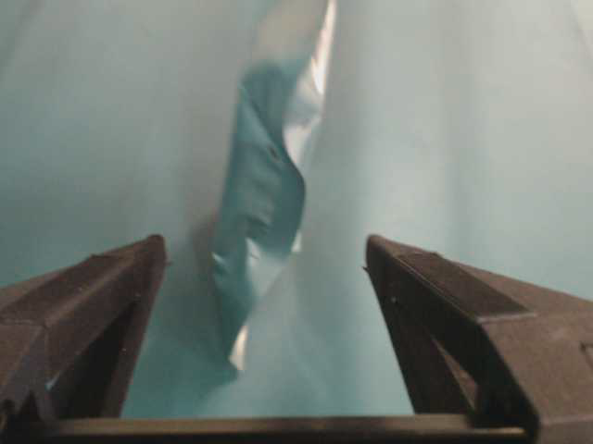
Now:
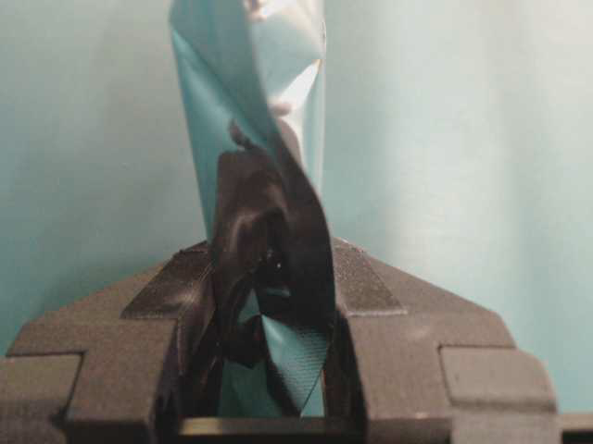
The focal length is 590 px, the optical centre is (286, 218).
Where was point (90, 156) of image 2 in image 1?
[136, 154]
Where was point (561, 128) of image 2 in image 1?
[470, 151]
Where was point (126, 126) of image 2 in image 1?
[162, 134]
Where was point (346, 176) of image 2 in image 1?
[315, 177]
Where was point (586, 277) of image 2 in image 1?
[479, 256]
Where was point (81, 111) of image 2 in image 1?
[131, 122]
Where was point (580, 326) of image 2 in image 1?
hidden
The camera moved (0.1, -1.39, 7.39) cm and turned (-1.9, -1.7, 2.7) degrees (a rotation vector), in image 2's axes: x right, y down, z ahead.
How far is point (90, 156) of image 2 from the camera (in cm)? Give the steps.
In image 1: (136, 154)
Lens distortion: small
Without the rotation = (136, 154) rotated by (1.9, 1.7, -2.7) degrees = (151, 141)
Shift in x = 151 - 90 = 61 px
Pixels from centre = 151 - 286 = -135 px
Depth = (focal length · move right - pixels from centre · move ahead) / shift = (590 · 0.1 - (-135) · 7.39) / 61 = (59 - (-997.65)) / 61 = 1056.65 / 61 = 17.3 cm
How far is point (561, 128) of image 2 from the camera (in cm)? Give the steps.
In image 1: (470, 151)
Lens distortion: small
Without the rotation = (470, 151) rotated by (1.9, 1.7, -2.7) degrees = (486, 121)
Shift in x = 486 - 561 = -75 px
Pixels from centre = 486 - 286 = 200 px
Depth = (focal length · move right - pixels from centre · move ahead) / shift = (590 · 0.1 - 200 · 7.39) / (-75) = (59 - 1478) / (-75) = -1419 / (-75) = 18.9 cm
